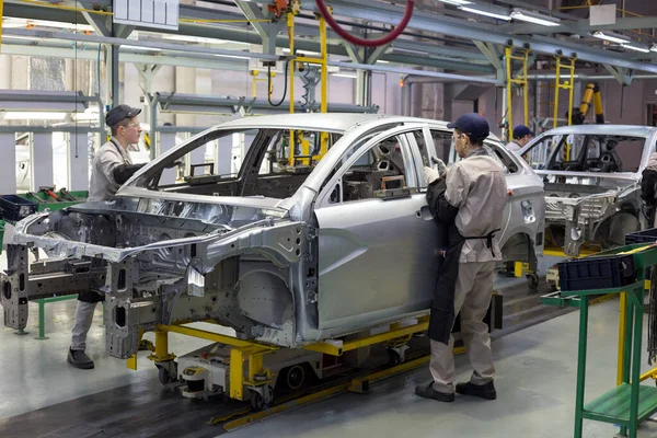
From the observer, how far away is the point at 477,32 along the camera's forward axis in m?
11.2

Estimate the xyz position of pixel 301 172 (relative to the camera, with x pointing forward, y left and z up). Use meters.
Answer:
(6.32, 0.21, 0.36)

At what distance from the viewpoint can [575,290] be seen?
13.3 feet

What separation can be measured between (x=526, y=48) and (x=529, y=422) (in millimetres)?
8441

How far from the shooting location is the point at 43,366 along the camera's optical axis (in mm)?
5930

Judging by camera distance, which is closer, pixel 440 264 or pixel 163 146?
pixel 440 264

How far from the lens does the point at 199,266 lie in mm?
4258

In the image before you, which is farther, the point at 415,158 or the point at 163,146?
the point at 163,146

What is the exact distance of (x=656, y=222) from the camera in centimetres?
785

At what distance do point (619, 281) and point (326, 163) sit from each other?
1.83m

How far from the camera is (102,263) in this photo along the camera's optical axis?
5.42 metres

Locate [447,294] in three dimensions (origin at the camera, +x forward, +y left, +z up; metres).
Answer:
(5.18, -0.75, -0.47)

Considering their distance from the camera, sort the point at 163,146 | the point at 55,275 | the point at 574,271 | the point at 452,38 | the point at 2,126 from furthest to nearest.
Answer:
the point at 452,38 > the point at 163,146 > the point at 2,126 > the point at 55,275 > the point at 574,271

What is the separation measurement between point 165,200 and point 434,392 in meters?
2.11

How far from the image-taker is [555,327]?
7.36 meters

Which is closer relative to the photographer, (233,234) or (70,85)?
(233,234)

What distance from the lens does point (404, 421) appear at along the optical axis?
4922mm

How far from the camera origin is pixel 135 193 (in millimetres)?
5465

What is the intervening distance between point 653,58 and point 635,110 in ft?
22.3

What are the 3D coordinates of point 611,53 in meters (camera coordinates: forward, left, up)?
(15.25, -5.23, 3.06)

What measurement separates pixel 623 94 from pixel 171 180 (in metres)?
16.2

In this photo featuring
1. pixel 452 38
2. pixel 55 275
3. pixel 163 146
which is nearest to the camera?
pixel 55 275

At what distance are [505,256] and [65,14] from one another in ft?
17.8
